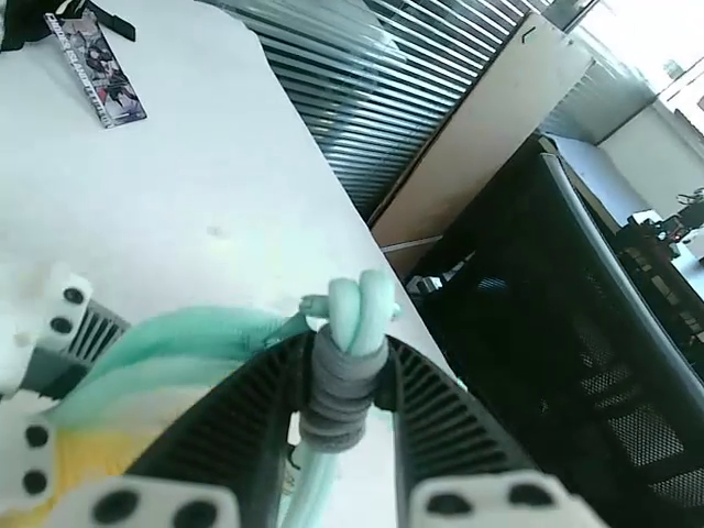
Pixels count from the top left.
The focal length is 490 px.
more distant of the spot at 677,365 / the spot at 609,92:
the spot at 609,92
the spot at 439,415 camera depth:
9.9cm
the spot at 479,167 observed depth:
126.4cm
